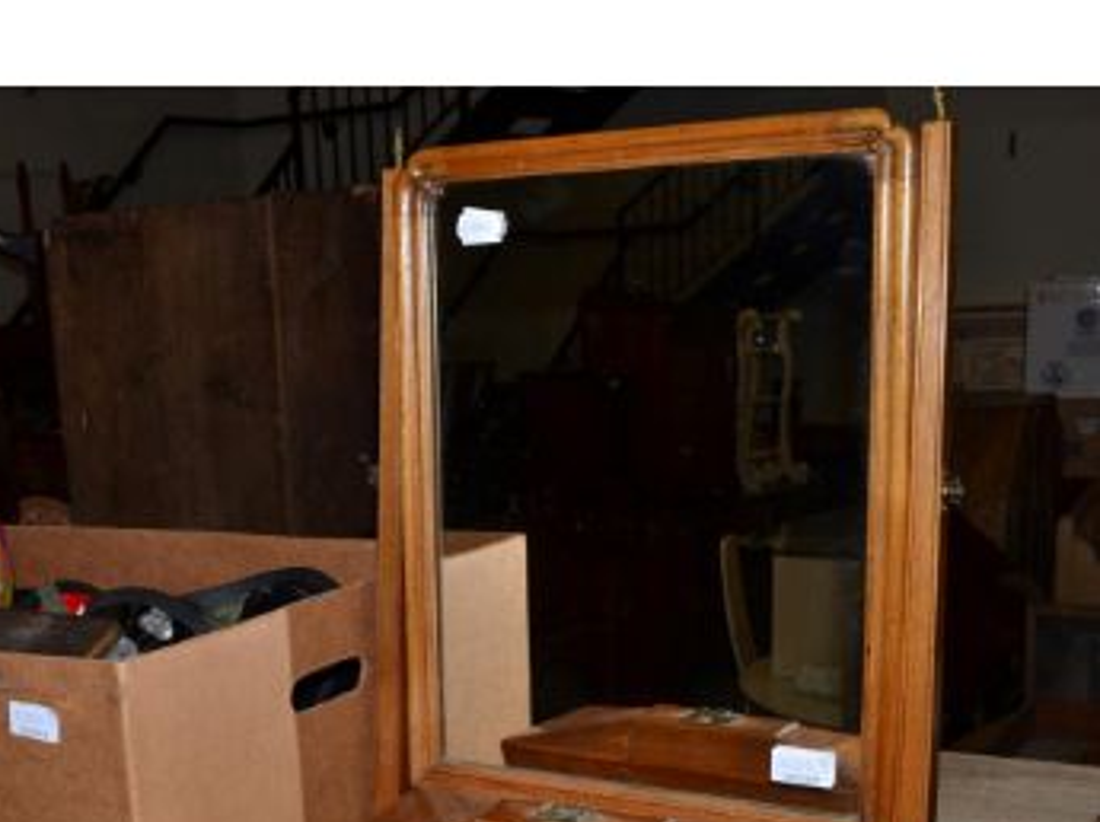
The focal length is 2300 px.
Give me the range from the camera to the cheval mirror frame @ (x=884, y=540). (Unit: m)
Roughly 1.321 metres from the viewpoint.

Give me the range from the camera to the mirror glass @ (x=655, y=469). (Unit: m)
Roughly 1.580 metres from the viewpoint.

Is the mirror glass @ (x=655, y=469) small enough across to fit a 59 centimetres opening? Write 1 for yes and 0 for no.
1

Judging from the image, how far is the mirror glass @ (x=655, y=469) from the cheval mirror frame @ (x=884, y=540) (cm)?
The distance is about 28.3 centimetres.

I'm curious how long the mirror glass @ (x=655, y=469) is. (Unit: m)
I'd say 0.400 metres.

